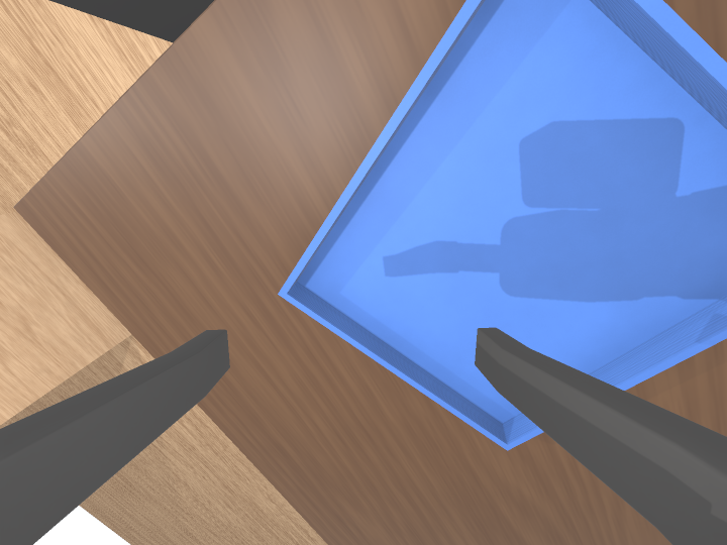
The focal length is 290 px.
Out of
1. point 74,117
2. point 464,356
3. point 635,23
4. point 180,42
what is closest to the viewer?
point 635,23

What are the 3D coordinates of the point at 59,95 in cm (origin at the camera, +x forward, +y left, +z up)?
(107.9, 113.7, 66.2)

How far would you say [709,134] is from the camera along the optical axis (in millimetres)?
160

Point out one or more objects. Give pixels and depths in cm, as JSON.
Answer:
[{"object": "tray", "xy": [536, 206], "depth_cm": 19.3}]

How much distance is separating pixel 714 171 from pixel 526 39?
133 mm

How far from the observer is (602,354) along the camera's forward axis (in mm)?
230

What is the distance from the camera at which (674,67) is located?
0.145m

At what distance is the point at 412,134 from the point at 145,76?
197mm

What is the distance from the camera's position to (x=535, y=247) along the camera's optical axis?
0.671ft

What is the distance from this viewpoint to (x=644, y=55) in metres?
0.151

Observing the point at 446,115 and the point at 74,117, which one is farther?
the point at 74,117

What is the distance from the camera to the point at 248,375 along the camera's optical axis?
1.085ft

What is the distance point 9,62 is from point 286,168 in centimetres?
165.2

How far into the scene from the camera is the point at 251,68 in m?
0.193

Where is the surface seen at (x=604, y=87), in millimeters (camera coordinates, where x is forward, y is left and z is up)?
(160, -133, 103)

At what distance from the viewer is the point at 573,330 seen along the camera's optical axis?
226mm

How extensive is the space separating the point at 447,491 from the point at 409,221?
34.1cm
